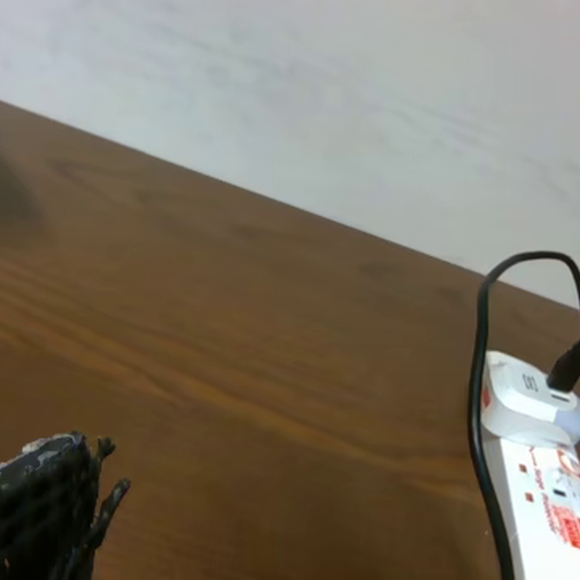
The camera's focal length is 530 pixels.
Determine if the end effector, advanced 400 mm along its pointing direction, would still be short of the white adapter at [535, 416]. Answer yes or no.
no

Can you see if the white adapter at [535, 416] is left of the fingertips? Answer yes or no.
no

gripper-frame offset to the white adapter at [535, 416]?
right by 120 mm / down by 143 mm / forward by 200 mm

